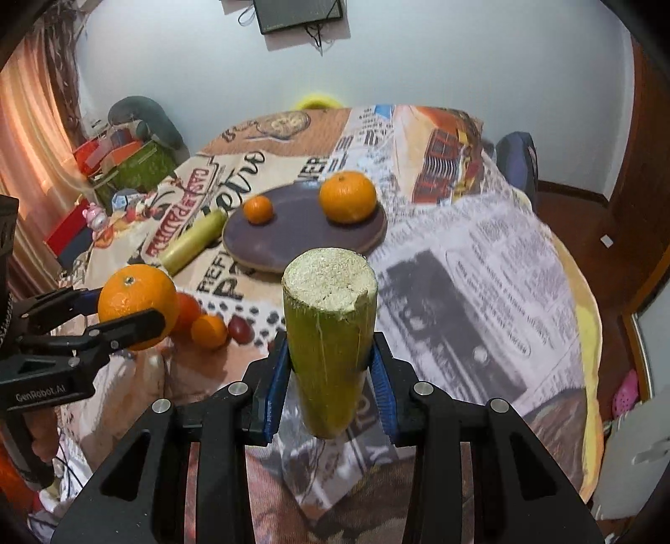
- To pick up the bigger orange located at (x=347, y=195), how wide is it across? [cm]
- It measures about 6.5 cm.
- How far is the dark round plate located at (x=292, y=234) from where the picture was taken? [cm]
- Maybe 30.3 cm.
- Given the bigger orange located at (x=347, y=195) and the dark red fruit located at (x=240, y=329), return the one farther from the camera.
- The bigger orange is deeper.
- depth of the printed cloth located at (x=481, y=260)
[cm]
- Around 23.5 cm.
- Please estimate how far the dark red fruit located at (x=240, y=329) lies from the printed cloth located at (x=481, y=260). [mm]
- 243 mm
